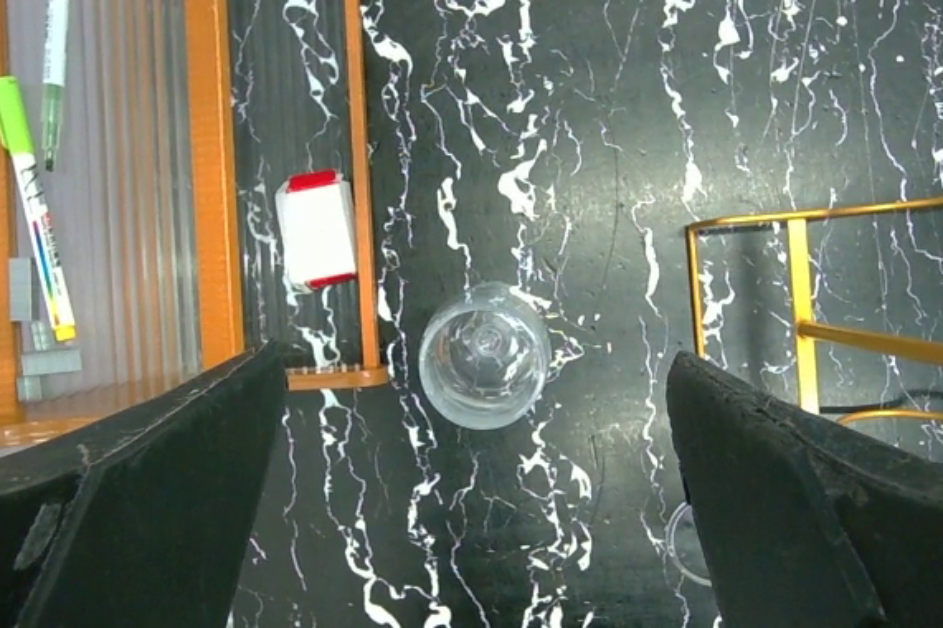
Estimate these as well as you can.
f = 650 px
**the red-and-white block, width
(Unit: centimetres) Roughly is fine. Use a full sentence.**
The red-and-white block is approximately 5 centimeters in width.

